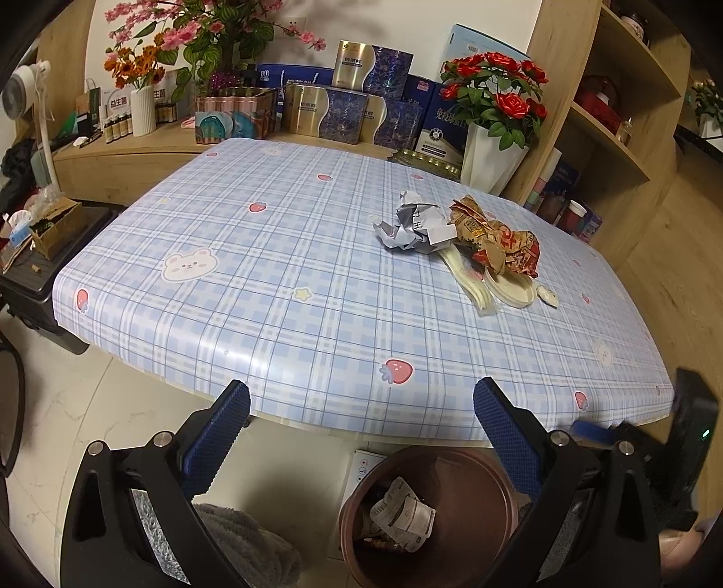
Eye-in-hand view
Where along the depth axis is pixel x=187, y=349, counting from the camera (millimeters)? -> That's 210mm.
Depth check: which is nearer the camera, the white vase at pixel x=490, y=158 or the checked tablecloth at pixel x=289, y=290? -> The checked tablecloth, I think.
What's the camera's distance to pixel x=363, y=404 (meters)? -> About 0.220m.
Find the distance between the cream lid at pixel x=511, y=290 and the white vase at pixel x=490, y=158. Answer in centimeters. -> Roughly 42.8cm in a straight line.
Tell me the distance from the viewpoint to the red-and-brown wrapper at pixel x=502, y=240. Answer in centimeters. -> Estimated at 33.2cm.
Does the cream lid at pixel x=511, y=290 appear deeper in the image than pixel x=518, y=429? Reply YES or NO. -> YES
